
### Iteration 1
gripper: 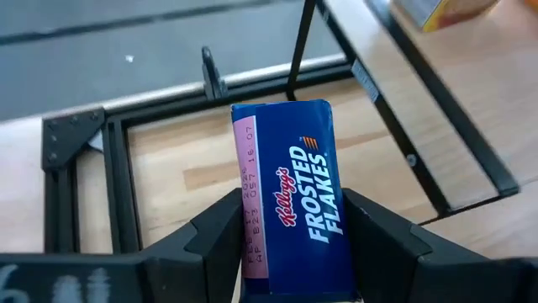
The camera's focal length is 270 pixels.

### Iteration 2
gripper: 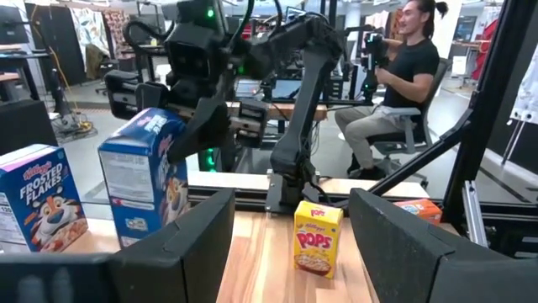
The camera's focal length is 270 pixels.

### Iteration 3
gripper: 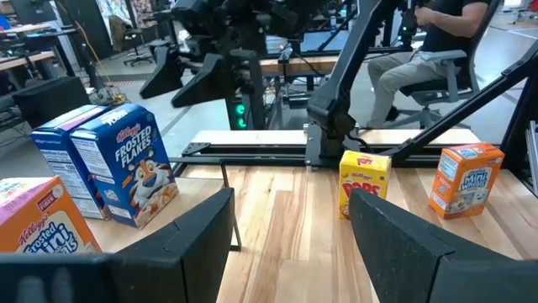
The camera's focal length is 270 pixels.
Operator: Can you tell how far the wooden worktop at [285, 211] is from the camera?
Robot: 525 millimetres
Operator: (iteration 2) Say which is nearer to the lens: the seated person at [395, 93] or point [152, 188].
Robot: Point [152, 188]
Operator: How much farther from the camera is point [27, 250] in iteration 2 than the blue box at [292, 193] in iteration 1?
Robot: 199 millimetres
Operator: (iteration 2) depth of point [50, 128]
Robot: 2981 millimetres
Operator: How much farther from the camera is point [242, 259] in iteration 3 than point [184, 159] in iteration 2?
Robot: 162 millimetres
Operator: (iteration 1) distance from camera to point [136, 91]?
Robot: 1355 millimetres
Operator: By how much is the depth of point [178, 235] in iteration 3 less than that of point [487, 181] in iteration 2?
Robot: 2621 millimetres
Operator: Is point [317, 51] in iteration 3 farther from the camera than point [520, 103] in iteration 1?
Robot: Yes
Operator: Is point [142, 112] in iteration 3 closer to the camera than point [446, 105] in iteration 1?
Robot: No
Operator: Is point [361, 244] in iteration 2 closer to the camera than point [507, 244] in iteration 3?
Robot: Yes
